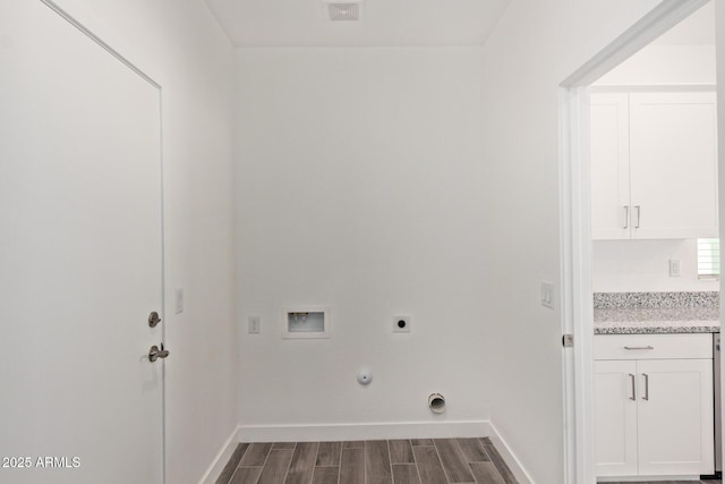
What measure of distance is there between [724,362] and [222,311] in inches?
93.8

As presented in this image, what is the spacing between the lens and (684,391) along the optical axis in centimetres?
249

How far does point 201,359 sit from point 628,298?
2677 millimetres

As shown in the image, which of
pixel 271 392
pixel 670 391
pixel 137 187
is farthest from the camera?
pixel 271 392

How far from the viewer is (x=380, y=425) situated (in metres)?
3.12

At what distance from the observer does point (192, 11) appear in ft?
7.67

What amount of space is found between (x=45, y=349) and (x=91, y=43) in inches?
35.3

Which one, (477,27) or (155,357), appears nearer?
(155,357)

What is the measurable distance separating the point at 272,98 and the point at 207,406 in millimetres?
1945

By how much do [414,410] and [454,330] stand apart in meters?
0.60

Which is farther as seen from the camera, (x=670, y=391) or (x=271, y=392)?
(x=271, y=392)

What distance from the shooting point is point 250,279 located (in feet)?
10.2

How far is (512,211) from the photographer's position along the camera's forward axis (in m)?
2.63

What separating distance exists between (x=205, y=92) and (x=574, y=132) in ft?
6.10

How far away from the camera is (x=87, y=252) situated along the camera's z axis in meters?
1.39

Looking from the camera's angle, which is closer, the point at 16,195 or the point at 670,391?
the point at 16,195

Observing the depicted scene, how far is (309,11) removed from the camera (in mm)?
2658

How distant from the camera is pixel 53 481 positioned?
1.23 metres

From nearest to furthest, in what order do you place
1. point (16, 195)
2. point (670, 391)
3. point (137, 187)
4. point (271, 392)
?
1. point (16, 195)
2. point (137, 187)
3. point (670, 391)
4. point (271, 392)

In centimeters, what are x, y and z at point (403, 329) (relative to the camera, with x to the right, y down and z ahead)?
(28, 58, 314)

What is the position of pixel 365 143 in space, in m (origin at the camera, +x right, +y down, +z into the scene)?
(0.02, -0.66, 3.14)

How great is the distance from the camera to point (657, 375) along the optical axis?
8.18ft

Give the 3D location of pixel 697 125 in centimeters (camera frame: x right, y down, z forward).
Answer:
(196, -68, 276)
